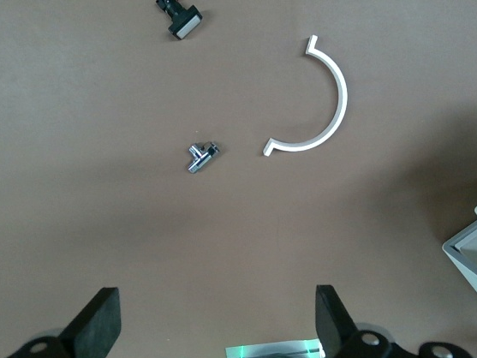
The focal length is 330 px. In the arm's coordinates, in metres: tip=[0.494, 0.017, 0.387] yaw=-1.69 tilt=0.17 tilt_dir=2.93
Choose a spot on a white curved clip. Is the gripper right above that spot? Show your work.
White curved clip: at (273, 143)
Where the gripper would land: (237, 144)
Offset right in the image: about 0.057 m
Offset up in the image: about 0.004 m
Image right, in the arm's axes = (cos(yaw), sin(yaw)) = (cos(-1.69), sin(-1.69)) = (-0.119, -0.993)
Image up, in the arm's axes = (-sin(yaw), cos(yaw)) = (0.993, -0.119)
Move = offset right * image right + offset up * image up = 0.057 * (-0.119, -0.993) + 0.004 * (0.993, -0.119) = (-0.003, -0.057) m
New position = tip + move = (0.494, 0.017) + (-0.003, -0.057) = (0.491, -0.040) m
Distance to move = sqrt((-0.003)^2 + (-0.057)^2) = 0.057 m
Lined up (within 0.02 m)? 0.057 >= 0.02, so no
